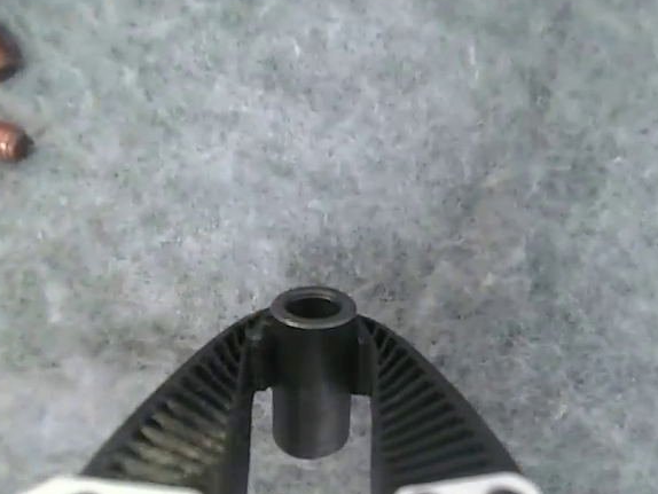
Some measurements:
(1) Depth estimate for the point at (164, 34), please.
Solution: Estimated at 14.1 centimeters.
(2) Judging by depth only, is the point at (175, 269) nearer to the viewer than the point at (388, 472)? True or false?
Solution: false
(3) What is the distance between the camera and the point at (322, 33)?
Solution: Roughly 14.3 centimeters from the viewpoint.
(4) Now find how far the point at (322, 33) is from the point at (175, 269).
Solution: Somewhere around 7.6 centimeters.
(5) Less than 10 centimeters from the camera: is that where the point at (150, 234) is? True or false?
Solution: false
